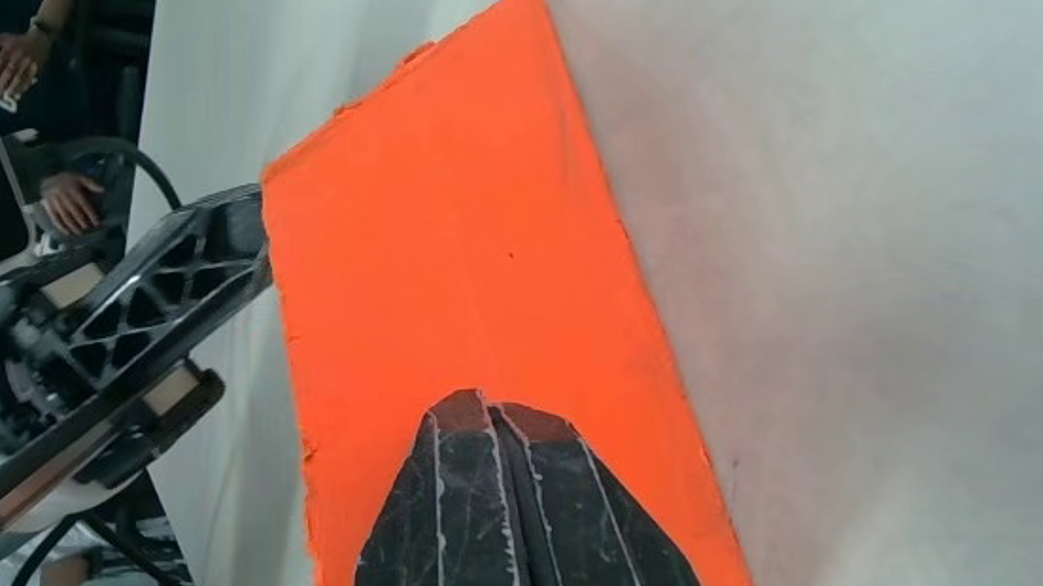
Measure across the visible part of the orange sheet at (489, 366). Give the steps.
Real size ≈ 6.4 cm
Opposite edges: (303, 429), (654, 312)
Apparent size = sqrt((654 - 303)^2 + (429 - 312)^2) = 370 px
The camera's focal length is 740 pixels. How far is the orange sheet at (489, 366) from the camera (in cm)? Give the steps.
Depth = focal length * real size / apparent size = 740 * 6.4 / 370 = 12.8 cm
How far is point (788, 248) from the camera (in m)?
0.111
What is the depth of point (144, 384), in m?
0.184
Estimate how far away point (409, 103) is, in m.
0.144
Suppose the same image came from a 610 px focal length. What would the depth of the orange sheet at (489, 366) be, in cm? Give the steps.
Depth = focal length * real size / apparent size = 610 * 6.4 / 370 = 10.6 cm
